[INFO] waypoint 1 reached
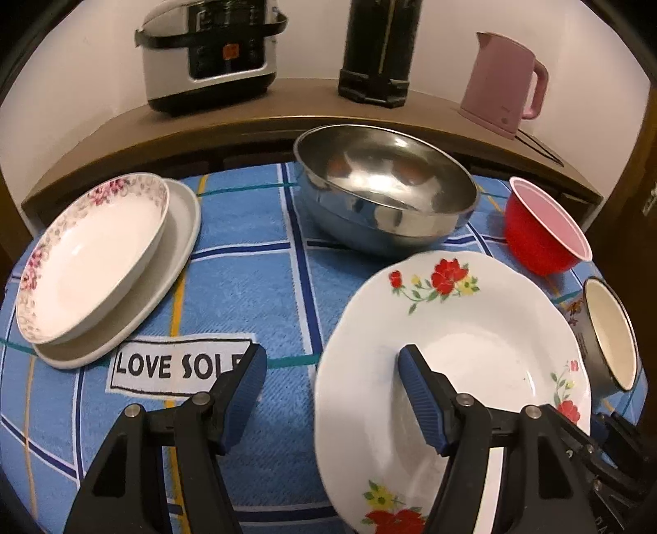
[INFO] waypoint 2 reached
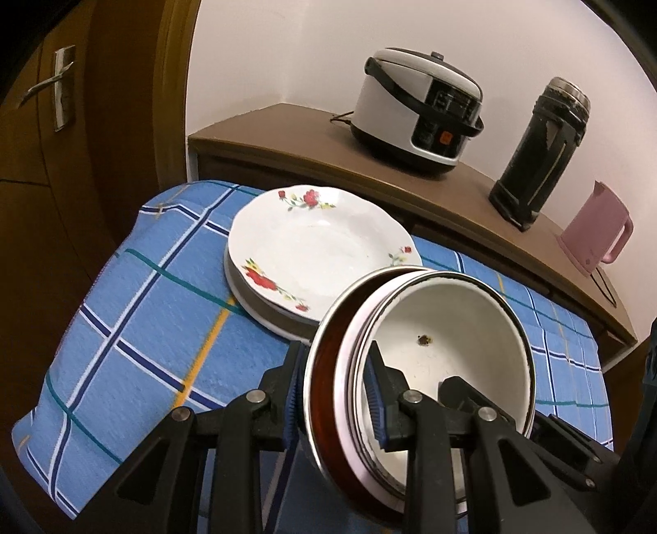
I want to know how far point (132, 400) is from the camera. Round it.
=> Roughly 0.12 m from the viewpoint.
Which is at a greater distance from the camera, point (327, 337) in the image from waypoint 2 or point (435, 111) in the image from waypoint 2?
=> Point (435, 111) in the image from waypoint 2 is more distant.
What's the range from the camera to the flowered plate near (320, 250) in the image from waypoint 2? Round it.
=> I'd estimate 0.25 m.
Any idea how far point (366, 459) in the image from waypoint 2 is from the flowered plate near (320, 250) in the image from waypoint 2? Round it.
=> Just about 0.21 m.
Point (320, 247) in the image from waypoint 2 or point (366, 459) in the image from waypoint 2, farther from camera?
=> Point (320, 247) in the image from waypoint 2 is deeper.
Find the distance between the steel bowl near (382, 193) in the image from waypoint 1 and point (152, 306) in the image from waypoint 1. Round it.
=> I get 0.18 m.
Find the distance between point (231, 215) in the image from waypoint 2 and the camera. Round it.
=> 0.26 m, roughly.
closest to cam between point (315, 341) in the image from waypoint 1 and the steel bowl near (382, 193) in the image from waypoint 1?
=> Point (315, 341) in the image from waypoint 1 is the nearer one.
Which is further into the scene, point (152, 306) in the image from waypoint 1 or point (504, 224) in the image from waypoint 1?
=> Point (504, 224) in the image from waypoint 1, by depth.
